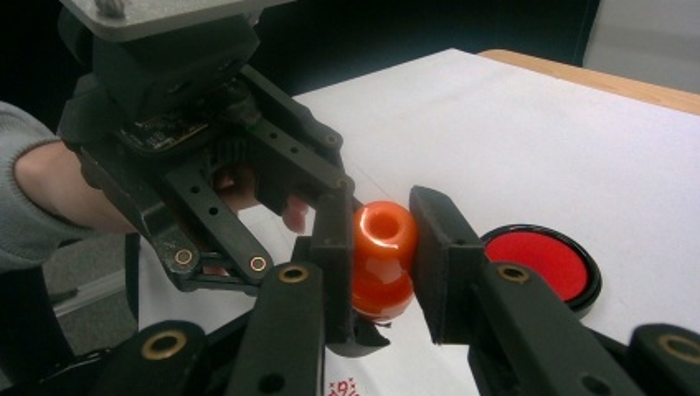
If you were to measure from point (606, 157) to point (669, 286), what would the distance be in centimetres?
13.8

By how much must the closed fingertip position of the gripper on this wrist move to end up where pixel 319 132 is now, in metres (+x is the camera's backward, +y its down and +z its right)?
(-0.055, -0.037, -0.023)

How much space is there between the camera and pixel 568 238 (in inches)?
8.63

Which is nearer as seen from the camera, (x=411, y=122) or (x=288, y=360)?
(x=288, y=360)

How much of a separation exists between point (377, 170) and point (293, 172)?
188 millimetres

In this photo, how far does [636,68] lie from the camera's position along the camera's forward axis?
1403mm

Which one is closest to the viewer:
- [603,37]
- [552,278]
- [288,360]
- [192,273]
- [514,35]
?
[288,360]

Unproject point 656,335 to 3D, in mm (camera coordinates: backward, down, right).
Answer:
(-52, 20, 45)

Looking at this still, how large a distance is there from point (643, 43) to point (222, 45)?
1.777 meters

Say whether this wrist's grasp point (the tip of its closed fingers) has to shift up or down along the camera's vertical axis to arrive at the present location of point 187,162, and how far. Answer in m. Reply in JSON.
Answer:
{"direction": "up", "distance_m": 0.020}

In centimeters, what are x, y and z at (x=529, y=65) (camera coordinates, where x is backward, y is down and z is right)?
(-53.6, -19.9, 27.0)

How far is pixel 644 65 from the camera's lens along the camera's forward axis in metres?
1.379

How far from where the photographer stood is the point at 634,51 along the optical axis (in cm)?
138.7

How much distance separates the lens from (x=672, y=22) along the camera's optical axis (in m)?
1.266

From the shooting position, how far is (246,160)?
0.164 metres

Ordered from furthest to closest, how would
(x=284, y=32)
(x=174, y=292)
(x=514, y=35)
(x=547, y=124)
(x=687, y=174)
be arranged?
(x=514, y=35) → (x=284, y=32) → (x=547, y=124) → (x=687, y=174) → (x=174, y=292)

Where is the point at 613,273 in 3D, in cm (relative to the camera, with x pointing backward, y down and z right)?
(-21.2, 4.5, 15.7)

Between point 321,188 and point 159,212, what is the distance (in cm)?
6.0

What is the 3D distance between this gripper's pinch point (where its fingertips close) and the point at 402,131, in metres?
0.289

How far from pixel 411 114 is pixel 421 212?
353mm

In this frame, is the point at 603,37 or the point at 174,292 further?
the point at 603,37

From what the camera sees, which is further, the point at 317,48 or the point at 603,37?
the point at 603,37

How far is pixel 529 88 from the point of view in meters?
0.430

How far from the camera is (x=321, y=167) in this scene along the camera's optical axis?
0.150m

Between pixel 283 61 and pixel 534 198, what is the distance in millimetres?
460

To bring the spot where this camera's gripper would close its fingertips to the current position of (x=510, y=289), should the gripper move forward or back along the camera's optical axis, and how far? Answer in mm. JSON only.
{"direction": "back", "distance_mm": 52}

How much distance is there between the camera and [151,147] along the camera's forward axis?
5.19 inches
